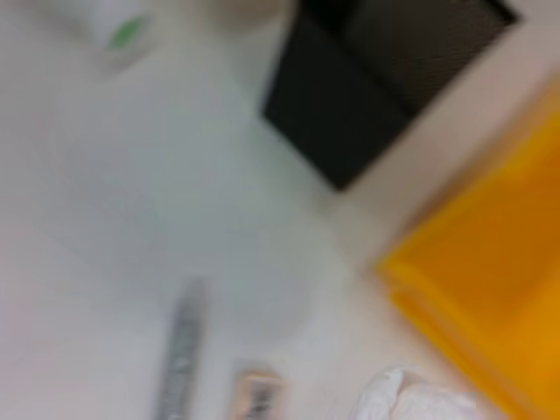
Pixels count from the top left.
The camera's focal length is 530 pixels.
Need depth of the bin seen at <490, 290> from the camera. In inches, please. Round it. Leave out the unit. 13
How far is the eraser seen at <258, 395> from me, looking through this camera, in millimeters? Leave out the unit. 280
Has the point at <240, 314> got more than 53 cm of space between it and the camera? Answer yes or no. No.
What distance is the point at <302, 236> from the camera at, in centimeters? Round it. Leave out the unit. 31
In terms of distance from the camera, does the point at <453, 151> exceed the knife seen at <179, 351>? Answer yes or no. Yes.
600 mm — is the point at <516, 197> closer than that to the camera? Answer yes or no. Yes.
